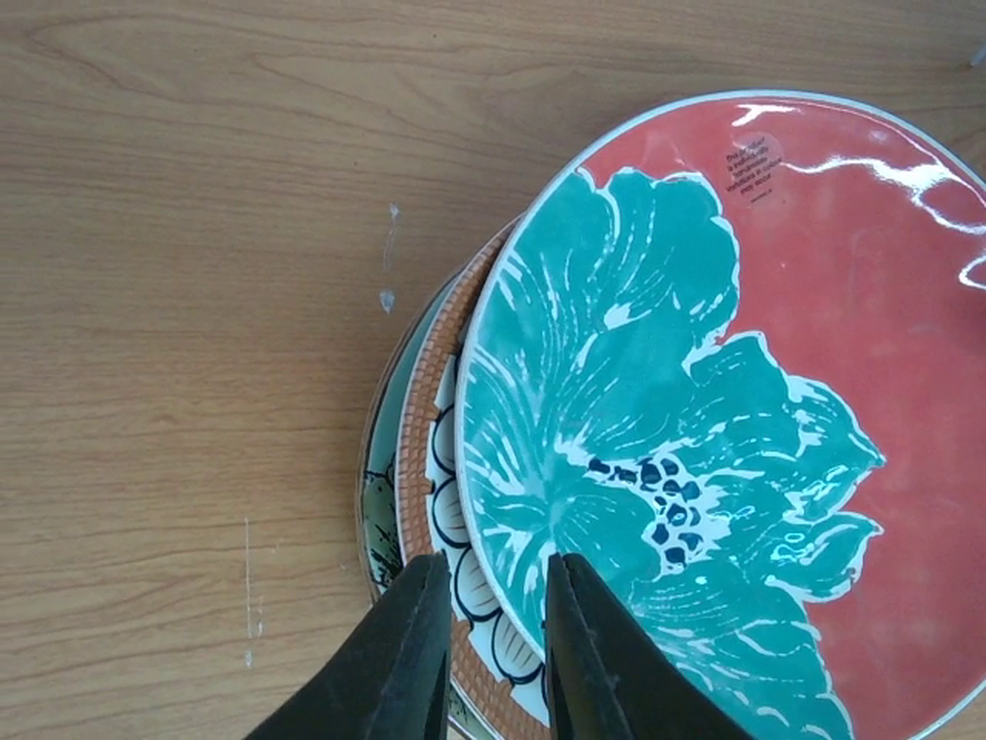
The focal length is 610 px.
I need the approach-axis distance from the fingertips to the white floral-patterned plate at pixel [447, 447]. (in mm) about 78 mm
How far do I need to slide sideways to line up with the white floral-patterned plate at pixel [447, 447]? (in mm) 14 mm to the left
